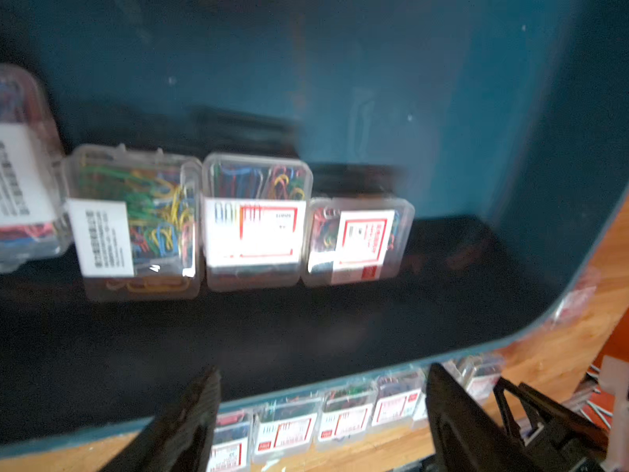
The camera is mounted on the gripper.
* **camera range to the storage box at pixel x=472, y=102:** 169mm.
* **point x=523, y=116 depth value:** 183mm.
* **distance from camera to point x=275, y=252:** 146mm.
